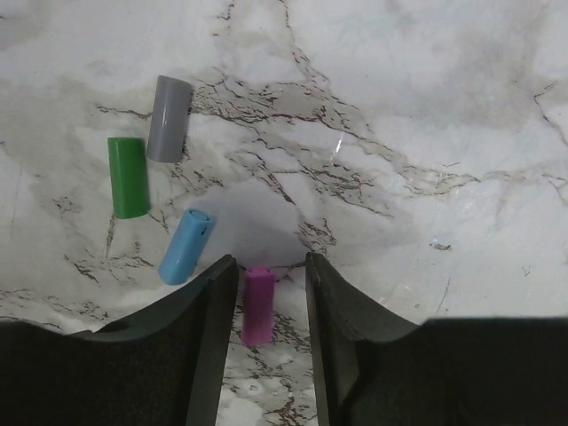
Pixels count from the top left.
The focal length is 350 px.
(1) Find which of the spot at <121, 91> and the spot at <531, 256> lies farther from the camera. Reply in plain English.
Solution: The spot at <531, 256> is more distant.
(2) Need depth of the spot at <356, 317> from the camera. [inches] A rough figure will do. Reply in plain English.
Solution: The spot at <356, 317> sits about 3 inches away.
(3) How far from the camera would you say the spot at <70, 325> is (inches)? A rough figure will do. Reply in plain English.
Solution: 6 inches, roughly.
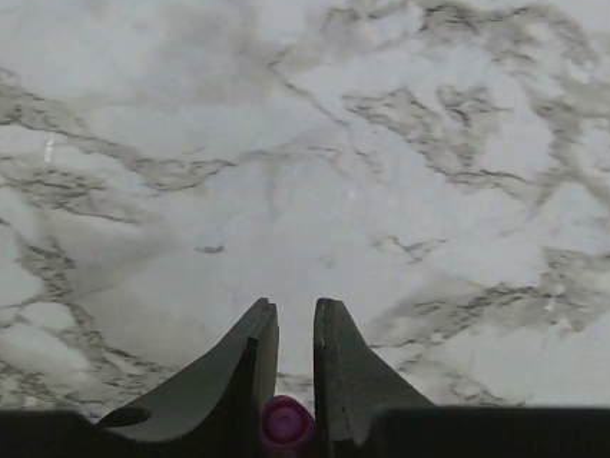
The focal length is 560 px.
(4) Find which of the spot at <43, 130> and the spot at <414, 83> lies farther from the camera. Reply in plain English.
Solution: The spot at <414, 83> is more distant.
(5) Need depth of the spot at <362, 123> from the camera. [inches] A rough figure will do. Reply in plain English.
Solution: The spot at <362, 123> sits about 9 inches away.
(6) How far from the camera would you say the spot at <13, 311> is (inches)? A rough figure will do. Reply in plain English.
Solution: 8 inches, roughly.
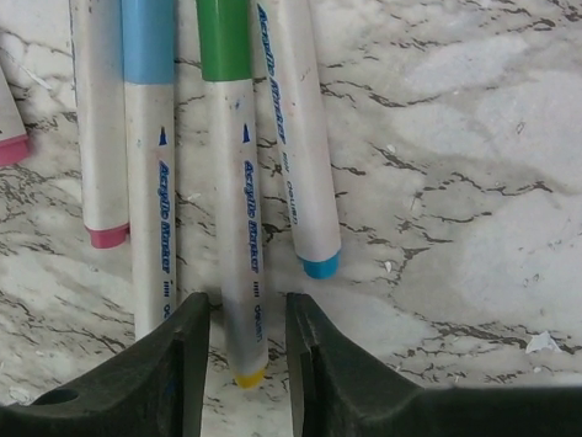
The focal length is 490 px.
(7) Need depth of the spot at <4, 3> from the camera. [inches] A rough figure will do. Reply in plain English.
Solution: The spot at <4, 3> sits about 5 inches away.
(8) How far from the camera would you say the spot at <338, 191> is (inches)? A rough figure will do. Reply in plain English.
Solution: 5 inches, roughly.
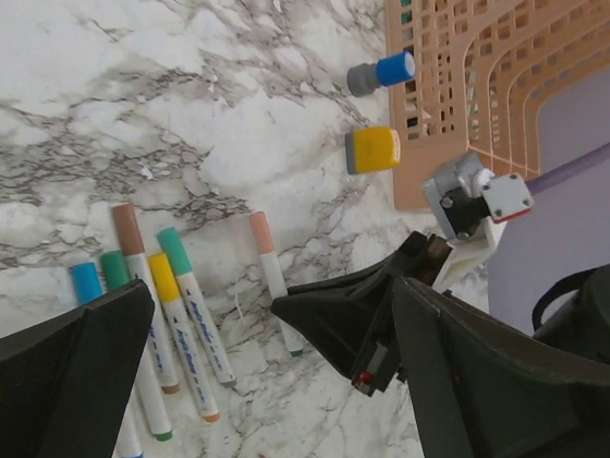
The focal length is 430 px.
(9) Need depth of the spot at <245, 365> from the camera. [inches] A rough figure will do. Reply in plain English.
Solution: The spot at <245, 365> sits about 13 inches away.
(10) How far from the camera would you say the spot at <238, 400> is (inches)? A rough figure will do. Reply in plain English.
Solution: 12 inches, roughly.
